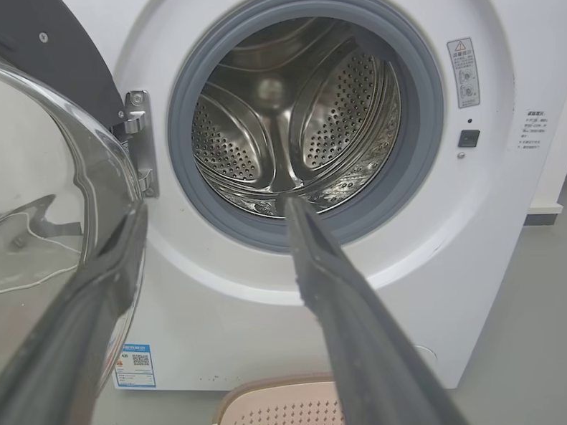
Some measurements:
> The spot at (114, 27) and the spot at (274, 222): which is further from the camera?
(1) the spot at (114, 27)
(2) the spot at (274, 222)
2
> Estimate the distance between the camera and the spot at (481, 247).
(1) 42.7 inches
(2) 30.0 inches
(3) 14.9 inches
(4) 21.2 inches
4
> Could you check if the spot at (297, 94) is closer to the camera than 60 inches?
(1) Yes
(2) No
1
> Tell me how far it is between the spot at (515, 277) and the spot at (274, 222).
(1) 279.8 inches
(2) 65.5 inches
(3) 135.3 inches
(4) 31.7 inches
4
